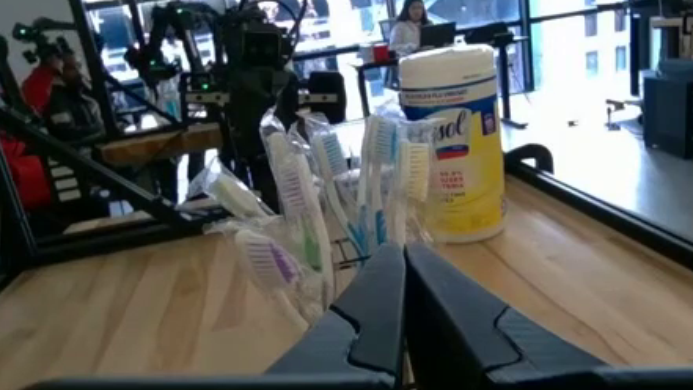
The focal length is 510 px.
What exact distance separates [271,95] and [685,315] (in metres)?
0.440

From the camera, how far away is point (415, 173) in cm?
26.5

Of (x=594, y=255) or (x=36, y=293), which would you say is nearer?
(x=594, y=255)

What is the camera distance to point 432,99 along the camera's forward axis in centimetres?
52.5

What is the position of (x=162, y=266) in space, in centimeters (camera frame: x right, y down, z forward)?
(-23.1, 9.0, 65.2)

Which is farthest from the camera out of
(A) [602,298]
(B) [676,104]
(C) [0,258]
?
(B) [676,104]

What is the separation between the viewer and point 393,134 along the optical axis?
0.259m

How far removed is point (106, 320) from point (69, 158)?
0.260 m

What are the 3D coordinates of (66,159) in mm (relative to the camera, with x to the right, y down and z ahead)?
(-373, -48, 690)

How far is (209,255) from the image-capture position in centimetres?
66.7

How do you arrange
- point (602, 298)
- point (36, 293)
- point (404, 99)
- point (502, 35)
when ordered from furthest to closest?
point (502, 35) → point (36, 293) → point (404, 99) → point (602, 298)

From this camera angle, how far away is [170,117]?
1.931 metres

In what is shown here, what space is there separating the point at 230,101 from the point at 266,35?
0.088m

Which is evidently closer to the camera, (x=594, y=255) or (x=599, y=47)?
(x=594, y=255)

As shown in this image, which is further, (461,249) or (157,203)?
(157,203)

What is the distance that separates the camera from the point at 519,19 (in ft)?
14.851

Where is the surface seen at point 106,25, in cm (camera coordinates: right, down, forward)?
(-175.2, -123.5, 373.8)

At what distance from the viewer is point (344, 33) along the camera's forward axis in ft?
14.166

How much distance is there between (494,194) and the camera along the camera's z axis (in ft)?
1.847

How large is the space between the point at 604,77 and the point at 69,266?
490.3 centimetres

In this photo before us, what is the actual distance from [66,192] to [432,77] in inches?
63.57

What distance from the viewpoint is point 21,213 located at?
70.4cm

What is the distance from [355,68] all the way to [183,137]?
233.8 centimetres
